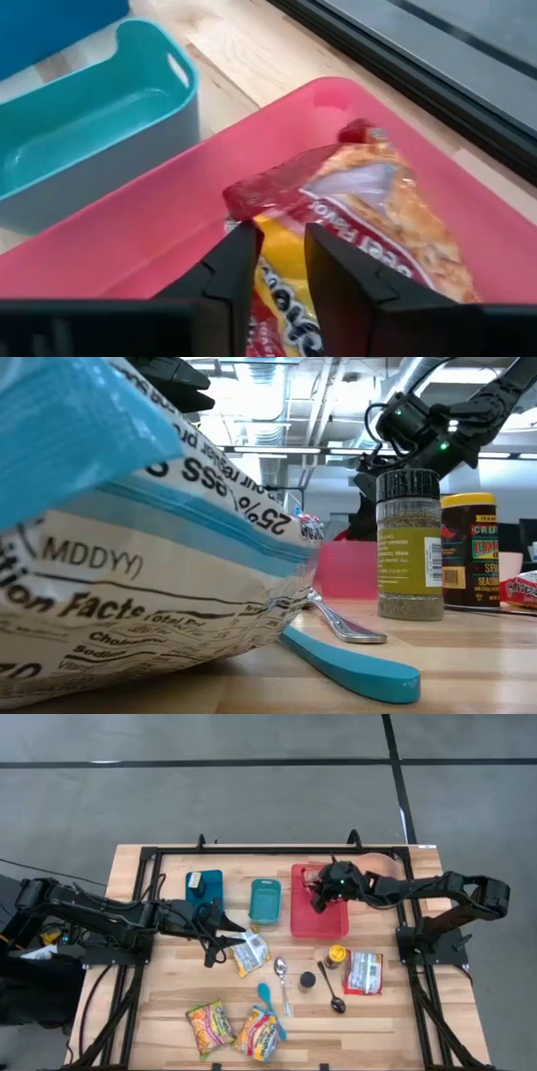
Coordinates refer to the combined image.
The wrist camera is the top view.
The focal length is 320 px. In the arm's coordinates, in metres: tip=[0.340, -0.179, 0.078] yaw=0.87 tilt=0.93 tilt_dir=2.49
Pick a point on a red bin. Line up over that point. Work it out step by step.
Red bin: pixel (123, 249)
Going straight down, the gripper lands at: (283, 240)
Offset right in the image ≈ -0.088 m
Offset up in the image ≈ 0.022 m, after correcting for the viewing angle (in raw pixels, the point is below the landing spot)
Image right, in the arm's axes = (cos(yaw), sin(yaw)) = (cos(0.87), sin(0.87)) = (0.645, 0.764)
Image up, in the arm's axes = (-sin(yaw), cos(yaw)) = (-0.764, 0.645)
Move = offset right * image right + offset up * image up = -0.088 * (0.645, 0.764) + 0.022 * (-0.764, 0.645) = (-0.074, -0.053) m
New position = tip + move = (0.340, -0.179) + (-0.074, -0.053) = (0.266, -0.232) m
Distance to move = sqrt((-0.074)^2 + (-0.053)^2) = 0.091 m
Lined up before moving (within 0.02 m)? 0.091 >= 0.02, so no
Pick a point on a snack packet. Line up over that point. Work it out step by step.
Snack packet: pixel (380, 224)
Going straight down, the gripper lands at: (283, 240)
Offset right in the image ≈ 0.036 m
Offset up in the image ≈ 0.008 m
Image right, in the arm's axes = (cos(yaw), sin(yaw)) = (cos(0.87), sin(0.87)) = (0.645, 0.764)
Image up, in the arm's axes = (-sin(yaw), cos(yaw)) = (-0.764, 0.645)
Move = offset right * image right + offset up * image up = 0.036 * (0.645, 0.764) + 0.008 * (-0.764, 0.645) = (0.017, 0.033) m
New position = tip + move = (0.340, -0.179) + (0.017, 0.033) = (0.357, -0.146) m
Distance to move = sqrt(0.017^2 + 0.033^2) = 0.037 m
Lined up before moving (within 0.02 m)? 0.037 >= 0.02, so no
